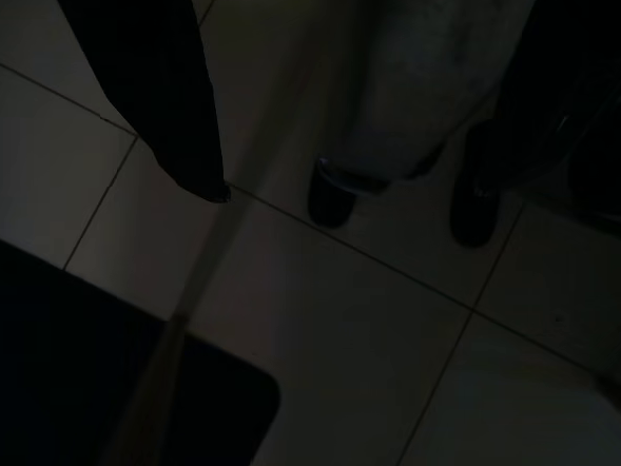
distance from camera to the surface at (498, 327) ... 25.3 inches
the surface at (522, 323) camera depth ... 25.3 inches
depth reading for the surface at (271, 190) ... 25.7 inches
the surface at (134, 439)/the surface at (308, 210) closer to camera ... The surface at (134, 439)
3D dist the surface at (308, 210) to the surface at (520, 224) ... 13.0 inches
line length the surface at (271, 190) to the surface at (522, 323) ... 17.4 inches
